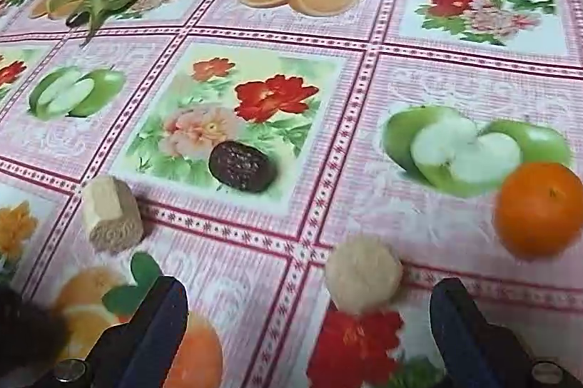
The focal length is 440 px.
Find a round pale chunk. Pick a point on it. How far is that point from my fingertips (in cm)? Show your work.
Where the fingertips would meet: pixel (307, 291), depth ≈ 12.9 cm
Round pale chunk: pixel (363, 273), depth ≈ 13.3 cm
Forward = object depth − fingertip depth = 13.3 − 12.9 = 0.4 cm
Right of the fingertips ≈ 1.7 cm
Down from the fingertips ≈ -0.5 cm
Straight-line distance = √(forward² + right² + down²) = √(0.4² + 1.7² + (-0.5)²) = 1.8 cm
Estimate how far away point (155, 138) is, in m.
0.216
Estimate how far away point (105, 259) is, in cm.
18.1
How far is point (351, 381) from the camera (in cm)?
13.8
